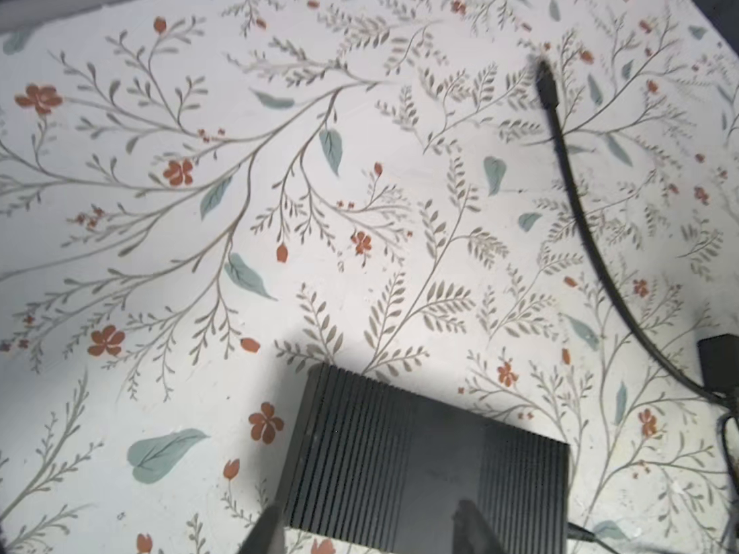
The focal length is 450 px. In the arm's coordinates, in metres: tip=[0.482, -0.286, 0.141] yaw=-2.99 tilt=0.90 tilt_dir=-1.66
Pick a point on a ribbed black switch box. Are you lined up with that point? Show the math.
Ribbed black switch box: at (388, 454)
Where the gripper would land, going straight down: (280, 497)
Error right in the picture ~ 0.044 m
Error up in the picture ~ 0.018 m
Picture right, in the arm's axes = (cos(yaw), sin(yaw)) = (cos(-2.99), sin(-2.99)) = (-0.989, -0.151)
Picture up, in the arm's axes = (-sin(yaw), cos(yaw)) = (0.151, -0.989)
Move = error right * picture right + error up * picture up = 0.044 * (-0.989, -0.151) + 0.018 * (0.151, -0.989) = (-0.041, -0.024) m
New position = tip + move = (0.482, -0.286) + (-0.041, -0.024) = (0.441, -0.310) m
Length of the move = sqrt((-0.041)**2 + (-0.024)**2) = 0.048 m
Lined up (within 0.02 m)? 0.048 >= 0.02, so no
